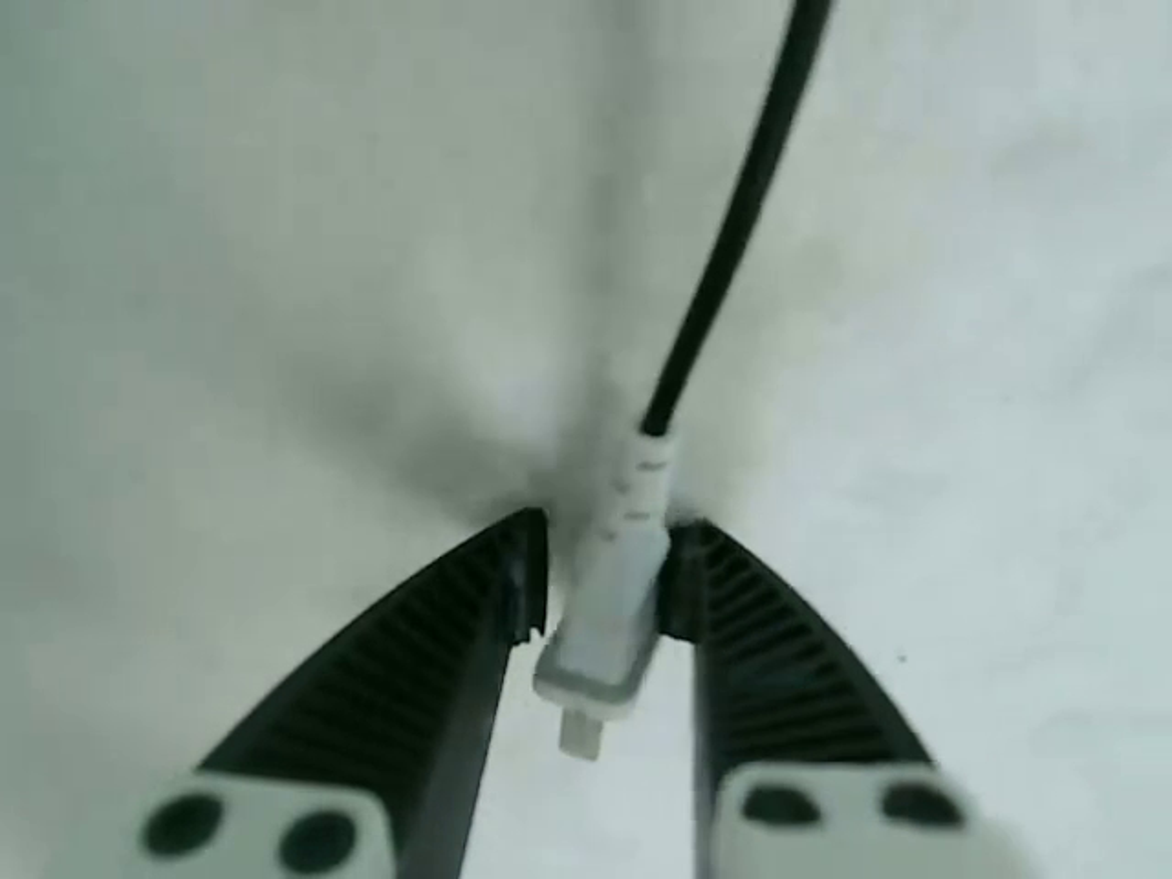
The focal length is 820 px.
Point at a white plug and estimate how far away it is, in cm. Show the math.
Location: (592, 667)
Opposite edges: (574, 580), (655, 608)
Span in pixels = sqrt((655 - 574)^2 + (608 - 580)^2) = 86 px
Actual span ≈ 1.3 cm
Distance from the camera = focal length * actual span / span in pixels = 820 * 1.3 / 86 = 12.4 cm
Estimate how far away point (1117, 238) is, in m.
0.103
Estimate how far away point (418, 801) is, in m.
0.081
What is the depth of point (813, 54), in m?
0.085
